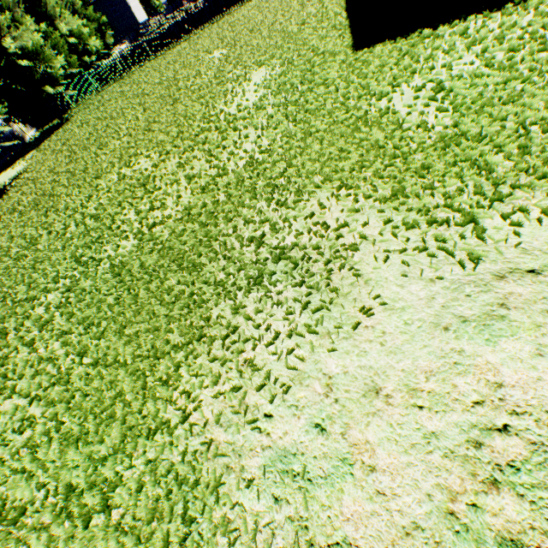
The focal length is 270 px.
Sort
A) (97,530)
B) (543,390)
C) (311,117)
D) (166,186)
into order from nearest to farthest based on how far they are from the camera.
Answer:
(543,390), (97,530), (311,117), (166,186)

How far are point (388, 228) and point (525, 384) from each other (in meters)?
1.75

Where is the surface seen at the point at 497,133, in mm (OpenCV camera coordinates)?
(2517, -1589, 3092)

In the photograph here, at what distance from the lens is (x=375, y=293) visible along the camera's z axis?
260 cm

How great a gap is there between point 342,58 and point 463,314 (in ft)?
21.2

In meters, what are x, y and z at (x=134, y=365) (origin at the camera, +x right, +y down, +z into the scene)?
(-1.59, 1.03, 3.11)

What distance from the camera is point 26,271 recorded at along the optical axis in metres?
5.90

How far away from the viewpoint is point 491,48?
427 centimetres

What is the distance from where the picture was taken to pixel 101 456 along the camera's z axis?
102 inches

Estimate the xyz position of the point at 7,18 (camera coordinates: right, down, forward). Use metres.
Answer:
(-15.61, -14.95, 16.03)

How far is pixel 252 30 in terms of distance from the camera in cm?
1232

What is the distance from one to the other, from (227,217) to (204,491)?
129 inches

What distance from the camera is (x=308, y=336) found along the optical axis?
260cm

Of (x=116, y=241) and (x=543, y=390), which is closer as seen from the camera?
(x=543, y=390)

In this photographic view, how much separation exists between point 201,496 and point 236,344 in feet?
4.06

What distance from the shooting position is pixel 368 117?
172 inches

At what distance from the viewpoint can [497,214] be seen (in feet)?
8.63

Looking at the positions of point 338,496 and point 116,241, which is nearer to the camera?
point 338,496

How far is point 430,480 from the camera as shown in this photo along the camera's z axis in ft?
5.63

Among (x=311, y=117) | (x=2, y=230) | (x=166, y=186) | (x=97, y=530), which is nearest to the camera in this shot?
(x=97, y=530)

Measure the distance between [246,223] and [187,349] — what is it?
1885 millimetres

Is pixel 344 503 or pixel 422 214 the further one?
pixel 422 214

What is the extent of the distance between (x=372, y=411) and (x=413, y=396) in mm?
319
